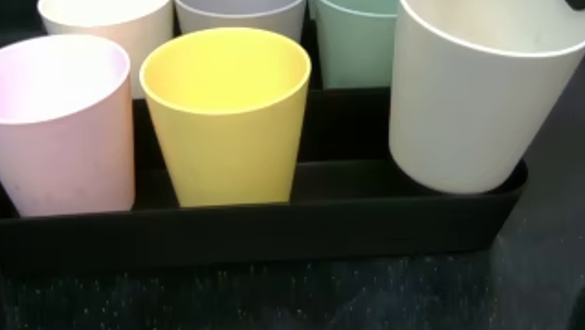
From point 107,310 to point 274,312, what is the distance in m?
0.076

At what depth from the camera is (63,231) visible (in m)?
0.262

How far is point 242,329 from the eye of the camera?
0.868 feet

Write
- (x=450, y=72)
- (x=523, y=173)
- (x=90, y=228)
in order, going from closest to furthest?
(x=450, y=72) → (x=90, y=228) → (x=523, y=173)

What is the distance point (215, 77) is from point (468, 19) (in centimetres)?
12.3

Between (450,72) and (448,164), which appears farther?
(448,164)

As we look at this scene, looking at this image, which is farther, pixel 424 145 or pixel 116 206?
pixel 116 206

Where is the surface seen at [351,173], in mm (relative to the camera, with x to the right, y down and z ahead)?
(33, 4, 347)

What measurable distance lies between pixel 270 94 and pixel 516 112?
11.4 cm

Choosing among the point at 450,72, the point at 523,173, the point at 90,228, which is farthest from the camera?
the point at 523,173

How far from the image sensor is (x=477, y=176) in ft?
0.878

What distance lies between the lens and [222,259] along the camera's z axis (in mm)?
285

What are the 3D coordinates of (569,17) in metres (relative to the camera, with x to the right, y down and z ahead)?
(0.109, -0.059, 0.239)

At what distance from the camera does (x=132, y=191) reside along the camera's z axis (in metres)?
0.308

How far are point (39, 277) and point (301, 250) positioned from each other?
0.419 feet

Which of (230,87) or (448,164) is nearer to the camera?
(448,164)

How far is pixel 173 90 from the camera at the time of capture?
0.285m

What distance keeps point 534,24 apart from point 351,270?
138mm

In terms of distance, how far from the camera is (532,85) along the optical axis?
0.228 m

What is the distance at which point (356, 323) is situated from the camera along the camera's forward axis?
268 millimetres

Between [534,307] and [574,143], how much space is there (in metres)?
0.138

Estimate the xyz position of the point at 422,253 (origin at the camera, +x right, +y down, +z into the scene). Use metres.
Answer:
(0.063, 0.043, 0.299)

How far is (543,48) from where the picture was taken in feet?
0.825
